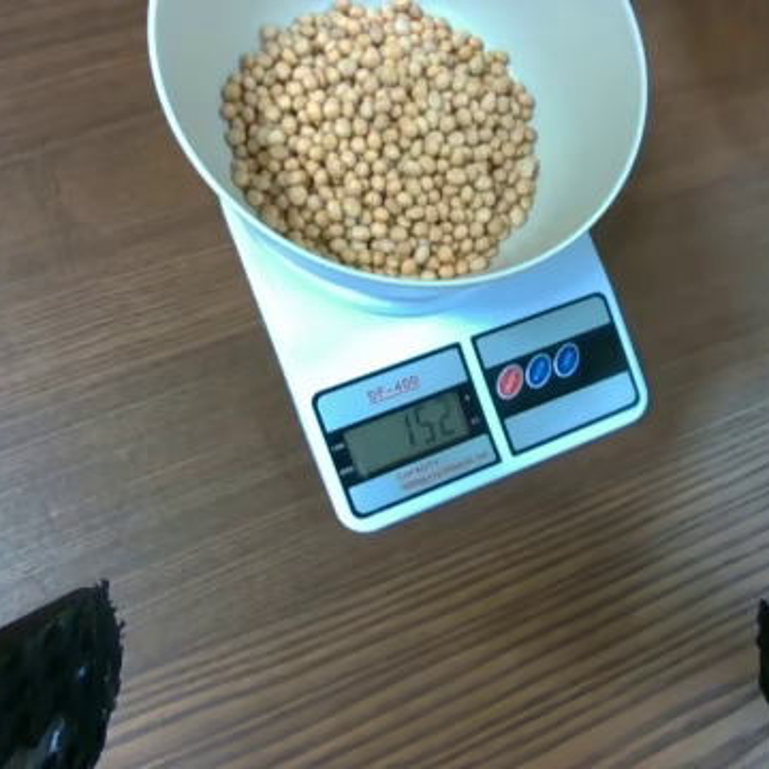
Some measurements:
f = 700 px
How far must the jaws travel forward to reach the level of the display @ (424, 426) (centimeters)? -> Around 19.0cm.
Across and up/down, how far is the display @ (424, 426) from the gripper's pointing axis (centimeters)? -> 1.4cm left / 7.5cm down.
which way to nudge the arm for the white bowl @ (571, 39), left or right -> Right.
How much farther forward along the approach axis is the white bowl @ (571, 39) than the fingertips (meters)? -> Around 0.239m.
